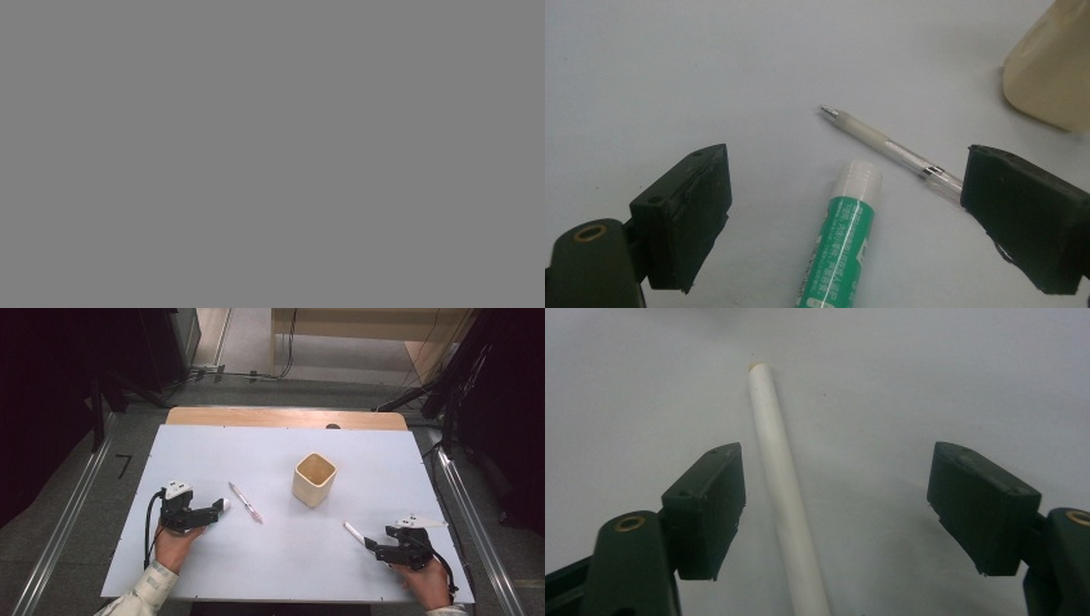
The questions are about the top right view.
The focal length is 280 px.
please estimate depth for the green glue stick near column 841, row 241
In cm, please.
Around 12.9 cm.
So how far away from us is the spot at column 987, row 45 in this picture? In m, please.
Around 0.304 m.
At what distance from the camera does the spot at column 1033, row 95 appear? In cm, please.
Around 22.6 cm.
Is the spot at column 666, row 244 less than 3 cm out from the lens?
No.
